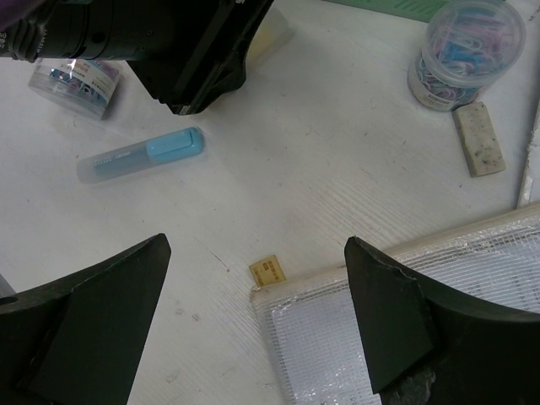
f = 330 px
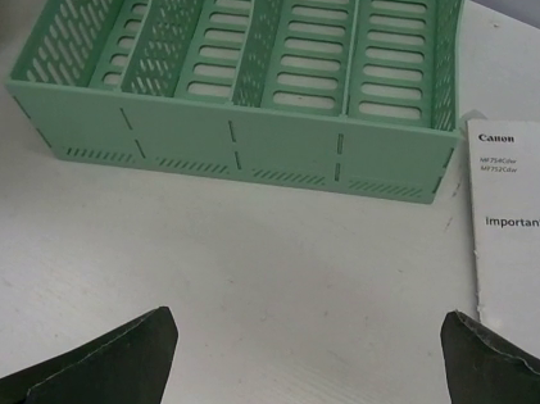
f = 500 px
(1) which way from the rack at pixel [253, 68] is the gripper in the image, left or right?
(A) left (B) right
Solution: (B) right
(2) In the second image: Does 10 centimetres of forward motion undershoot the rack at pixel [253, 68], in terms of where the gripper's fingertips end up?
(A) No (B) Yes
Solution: (B) Yes
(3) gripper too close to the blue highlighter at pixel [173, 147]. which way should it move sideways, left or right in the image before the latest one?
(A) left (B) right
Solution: (B) right
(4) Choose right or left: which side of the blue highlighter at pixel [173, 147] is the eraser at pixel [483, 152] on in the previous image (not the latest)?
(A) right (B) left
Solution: (A) right
